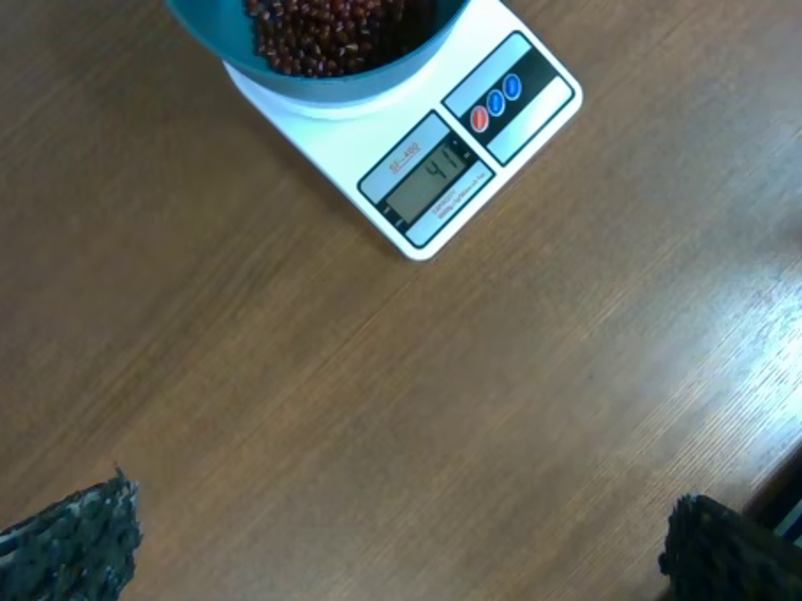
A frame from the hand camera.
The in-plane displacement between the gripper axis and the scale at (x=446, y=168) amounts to 2 cm to the right and 0 cm up.
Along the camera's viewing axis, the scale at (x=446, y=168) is 35 cm out.
